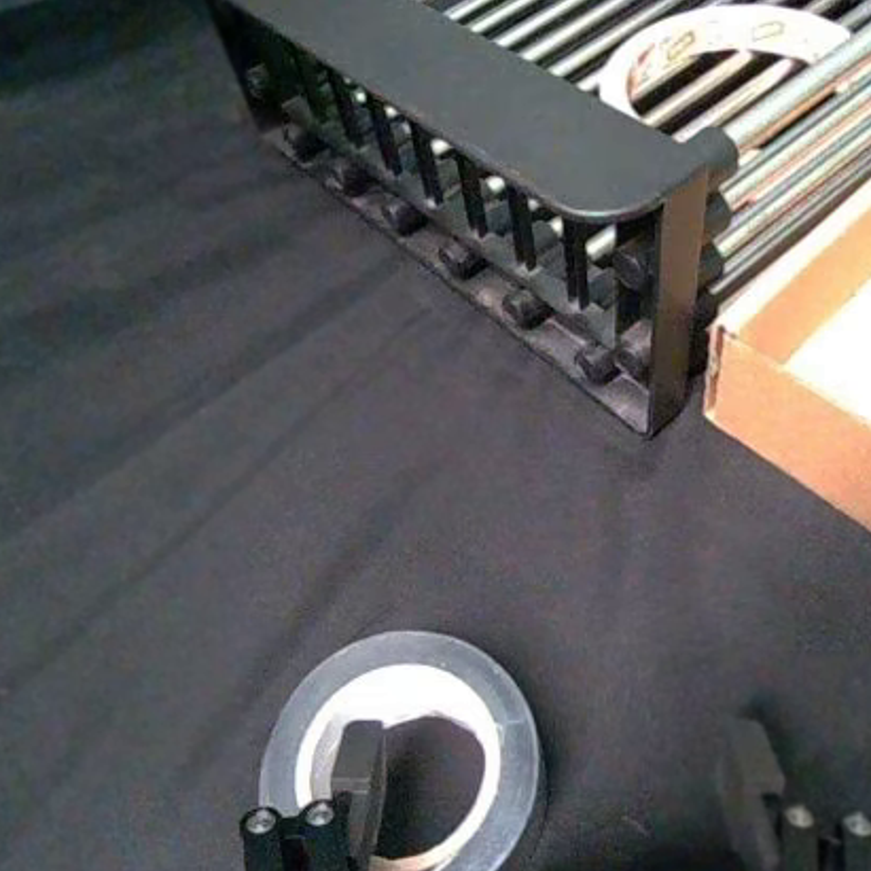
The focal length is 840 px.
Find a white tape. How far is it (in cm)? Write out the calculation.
Pixel: (766, 28)
Endpoints: (600, 81), (817, 16)
Size in the image = sqrt((817 - 600)^2 + (81 - 16)^2) = 227 px
True size: about 8.3 cm
Depth = focal length * true size / size in the image = 840 * 8.3 / 227 = 30.7 cm
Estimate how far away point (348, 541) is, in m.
0.23
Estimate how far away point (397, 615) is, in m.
0.22
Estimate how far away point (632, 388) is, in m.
0.24
